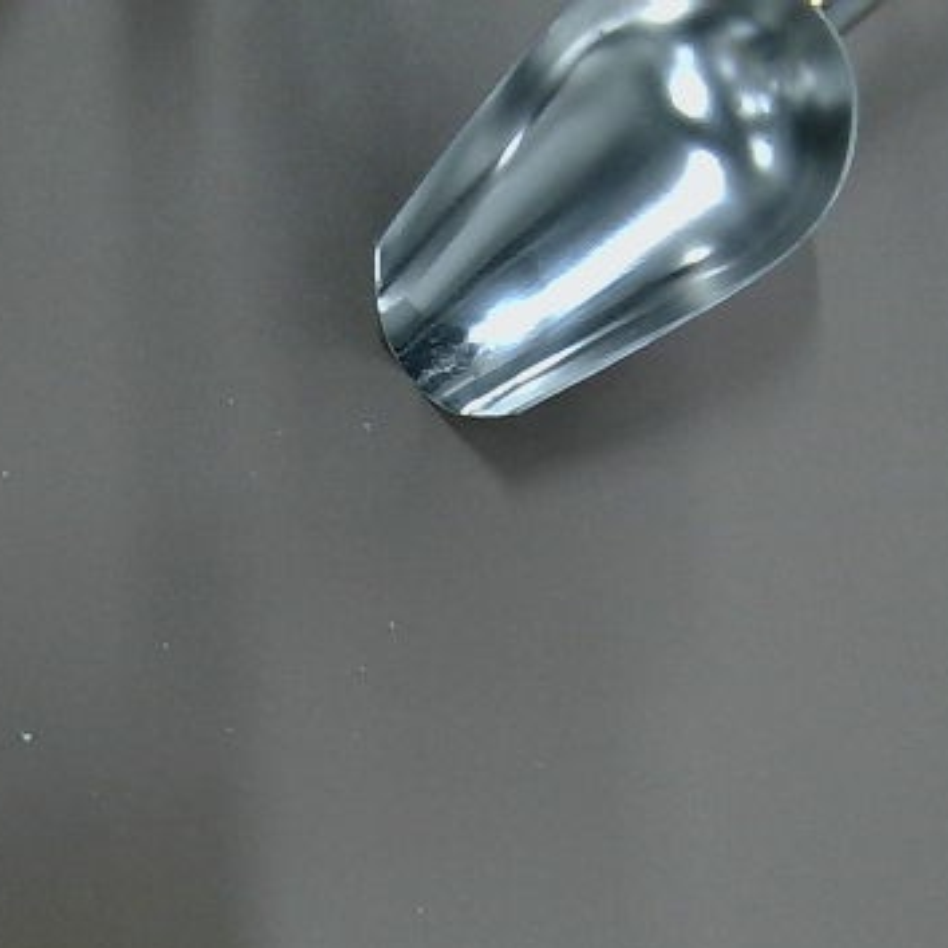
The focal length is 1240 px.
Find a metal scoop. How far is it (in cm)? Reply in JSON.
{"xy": [614, 199], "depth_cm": 36.0}
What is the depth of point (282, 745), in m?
0.379
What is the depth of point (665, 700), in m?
0.375
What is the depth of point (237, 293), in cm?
39.0
